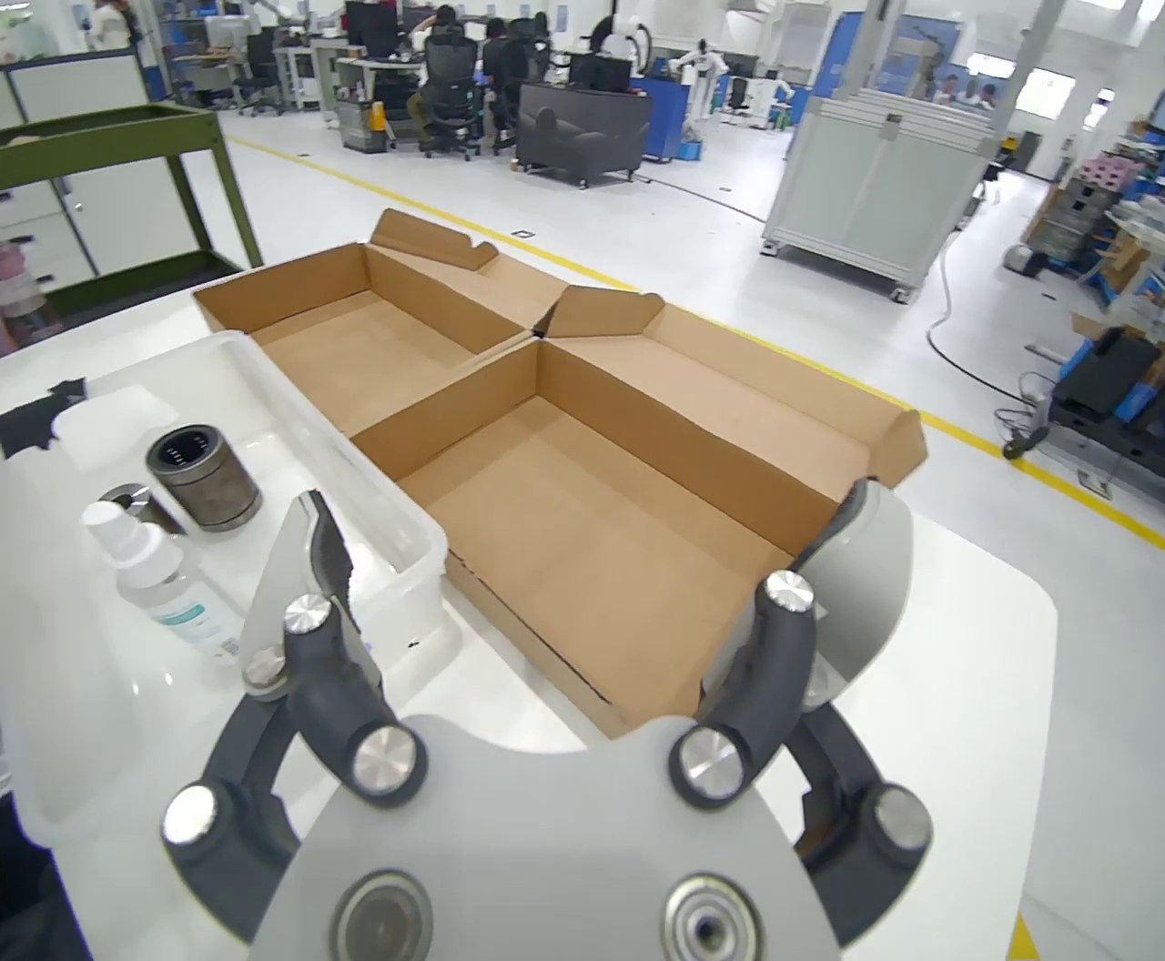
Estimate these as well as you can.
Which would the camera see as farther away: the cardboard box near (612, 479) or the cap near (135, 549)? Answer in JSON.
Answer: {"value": "cardboard box"}
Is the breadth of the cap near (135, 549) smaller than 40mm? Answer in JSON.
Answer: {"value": true}
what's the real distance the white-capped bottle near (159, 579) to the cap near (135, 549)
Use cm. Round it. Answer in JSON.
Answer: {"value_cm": 2}
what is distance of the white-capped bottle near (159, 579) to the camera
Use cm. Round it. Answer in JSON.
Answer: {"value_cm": 21}
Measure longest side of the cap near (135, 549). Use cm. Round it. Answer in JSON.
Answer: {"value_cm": 5}
